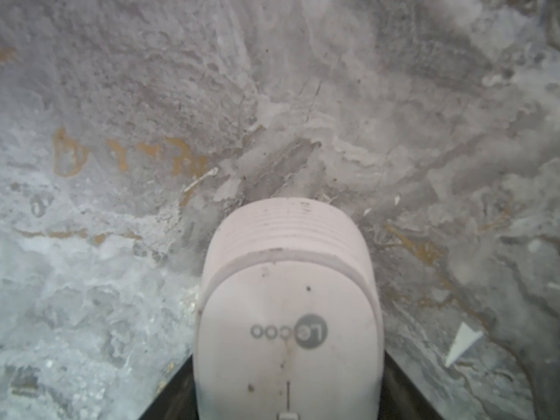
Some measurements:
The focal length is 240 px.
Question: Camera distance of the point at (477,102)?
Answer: Roughly 9.0 centimeters

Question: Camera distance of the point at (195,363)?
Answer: Roughly 6.8 centimeters

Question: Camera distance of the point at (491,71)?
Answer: Roughly 8.9 centimeters

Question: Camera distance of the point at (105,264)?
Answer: Roughly 9.5 centimeters

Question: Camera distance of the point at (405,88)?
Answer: Roughly 9.0 centimeters

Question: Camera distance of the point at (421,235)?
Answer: Roughly 9.3 centimeters

